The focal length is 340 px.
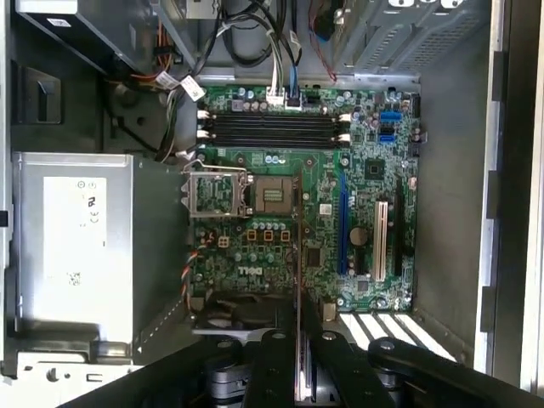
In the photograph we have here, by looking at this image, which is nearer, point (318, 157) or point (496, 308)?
point (496, 308)

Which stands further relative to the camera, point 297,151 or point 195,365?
point 297,151

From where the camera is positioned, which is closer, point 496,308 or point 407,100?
point 496,308

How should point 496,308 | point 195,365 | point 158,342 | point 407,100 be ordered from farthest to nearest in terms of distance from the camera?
point 407,100 → point 158,342 → point 496,308 → point 195,365

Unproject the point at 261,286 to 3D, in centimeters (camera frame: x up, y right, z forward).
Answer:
(-8.8, -1.2, 37.5)

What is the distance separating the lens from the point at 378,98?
36.2 centimetres

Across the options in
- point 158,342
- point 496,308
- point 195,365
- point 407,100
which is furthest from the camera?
point 407,100

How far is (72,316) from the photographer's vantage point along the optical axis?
22.9 cm

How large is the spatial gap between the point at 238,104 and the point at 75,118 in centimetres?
15.8

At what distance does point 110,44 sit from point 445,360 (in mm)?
307

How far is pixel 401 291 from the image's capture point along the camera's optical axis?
373mm

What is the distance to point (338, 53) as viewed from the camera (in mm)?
339

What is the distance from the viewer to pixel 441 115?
12.76 inches

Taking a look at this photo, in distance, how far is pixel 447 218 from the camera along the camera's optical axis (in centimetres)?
31.1

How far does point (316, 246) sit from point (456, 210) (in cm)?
14.3

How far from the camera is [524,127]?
0.669 ft

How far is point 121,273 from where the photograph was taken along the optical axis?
0.229 metres

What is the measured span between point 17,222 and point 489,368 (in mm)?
331

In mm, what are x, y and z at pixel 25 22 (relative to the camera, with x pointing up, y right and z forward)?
(128, -171, 230)

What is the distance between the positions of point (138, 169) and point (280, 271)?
0.198 meters

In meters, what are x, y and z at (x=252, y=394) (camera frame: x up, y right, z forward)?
(-0.044, -0.005, 0.078)

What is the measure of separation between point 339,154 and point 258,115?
9.7cm

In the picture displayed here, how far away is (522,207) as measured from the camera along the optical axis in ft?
0.681
